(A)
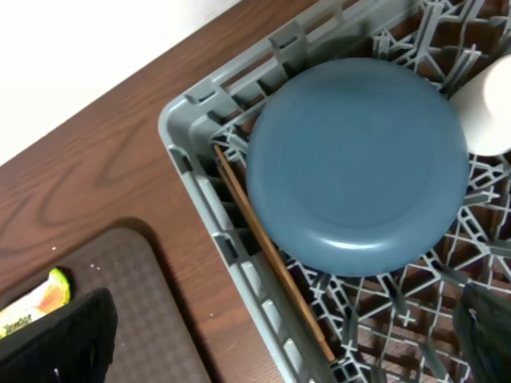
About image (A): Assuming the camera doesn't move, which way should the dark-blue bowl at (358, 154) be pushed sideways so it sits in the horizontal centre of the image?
Left.
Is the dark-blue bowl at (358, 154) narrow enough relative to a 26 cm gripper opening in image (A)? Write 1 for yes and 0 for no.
1
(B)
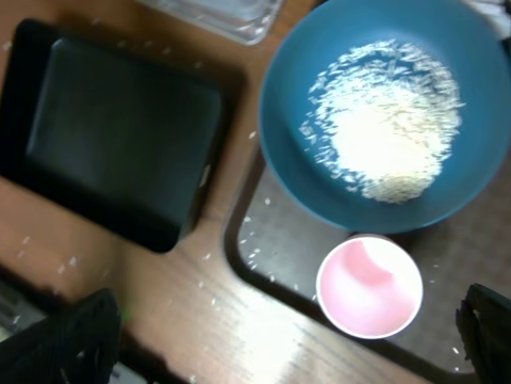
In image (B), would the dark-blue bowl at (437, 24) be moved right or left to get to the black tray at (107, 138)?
Left.
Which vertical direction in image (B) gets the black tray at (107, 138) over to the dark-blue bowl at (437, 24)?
Up.
